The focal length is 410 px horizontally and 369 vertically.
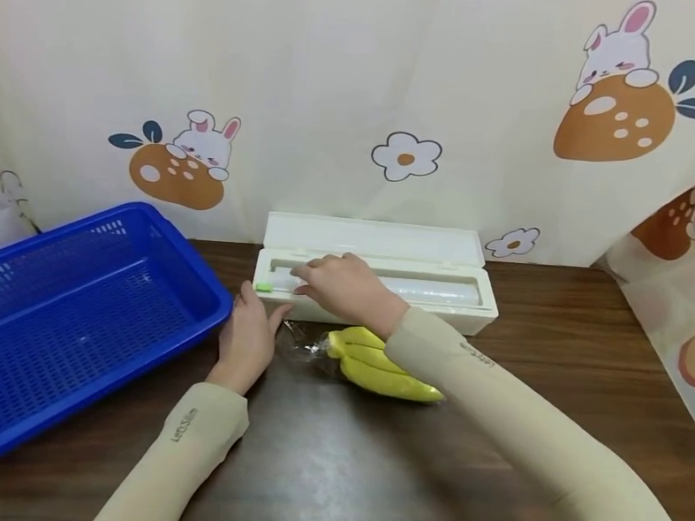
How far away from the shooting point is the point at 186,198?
0.57 m

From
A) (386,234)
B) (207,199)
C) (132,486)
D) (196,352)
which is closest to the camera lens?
(132,486)

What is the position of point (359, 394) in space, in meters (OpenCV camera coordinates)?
(0.015, 0.198, 0.557)

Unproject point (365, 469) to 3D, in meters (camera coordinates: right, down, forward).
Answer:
(0.020, 0.274, 0.500)

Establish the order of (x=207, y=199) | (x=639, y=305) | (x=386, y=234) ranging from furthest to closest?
(x=639, y=305) → (x=386, y=234) → (x=207, y=199)

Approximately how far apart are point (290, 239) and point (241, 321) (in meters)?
0.17

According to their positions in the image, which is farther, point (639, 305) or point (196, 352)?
point (639, 305)

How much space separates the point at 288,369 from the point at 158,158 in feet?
1.18

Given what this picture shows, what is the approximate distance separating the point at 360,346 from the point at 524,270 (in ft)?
1.29

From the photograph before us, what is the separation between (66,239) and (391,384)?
19.31 inches

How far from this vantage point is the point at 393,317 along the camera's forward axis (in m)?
0.43

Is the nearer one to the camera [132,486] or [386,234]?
[132,486]

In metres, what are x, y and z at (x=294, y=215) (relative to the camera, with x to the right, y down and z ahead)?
(-0.083, -0.078, 0.630)

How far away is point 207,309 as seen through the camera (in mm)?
530

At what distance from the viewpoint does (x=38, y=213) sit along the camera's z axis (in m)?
0.63

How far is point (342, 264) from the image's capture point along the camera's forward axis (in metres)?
0.48

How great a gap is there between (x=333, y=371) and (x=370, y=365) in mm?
56

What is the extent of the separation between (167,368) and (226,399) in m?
0.15

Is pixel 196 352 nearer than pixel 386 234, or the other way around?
pixel 196 352

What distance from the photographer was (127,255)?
615 mm

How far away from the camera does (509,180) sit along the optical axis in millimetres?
585

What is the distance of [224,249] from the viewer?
2.694 ft

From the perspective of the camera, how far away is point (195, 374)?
20.31 inches
